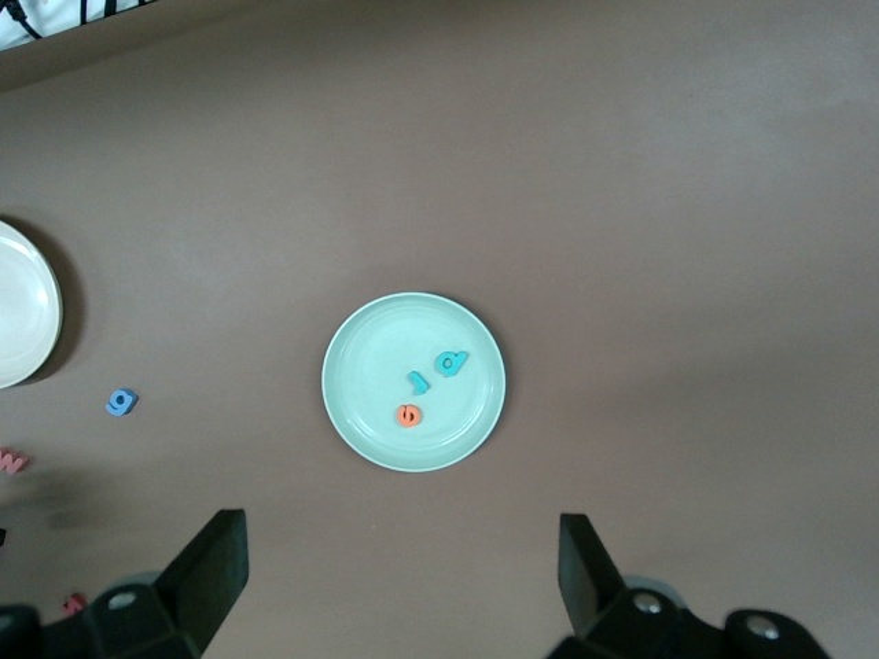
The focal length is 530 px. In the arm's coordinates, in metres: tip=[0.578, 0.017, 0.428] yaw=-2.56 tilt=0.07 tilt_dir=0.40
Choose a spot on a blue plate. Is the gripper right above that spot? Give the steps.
Blue plate: pixel (386, 353)
Spot straight below the gripper: (455, 345)
Error right in the picture ≈ -0.076 m
Error up in the picture ≈ -0.009 m
Picture right, in the arm's axes = (cos(yaw), sin(yaw)) = (cos(-2.56), sin(-2.56)) = (-0.836, -0.549)
Picture up, in the arm's axes = (-sin(yaw), cos(yaw)) = (0.549, -0.836)
Move = error right × picture right + error up × picture up = -0.076 × (-0.836, -0.549) + (-0.009) × (0.549, -0.836) = (0.059, 0.049) m
Goal = tip + move = (0.578, 0.017) + (0.059, 0.049) = (0.637, 0.066) m
Length of the move = √(0.059² + 0.049²) = 0.077 m
Lined up (within 0.02 m)? 0.077 ≥ 0.02, so no
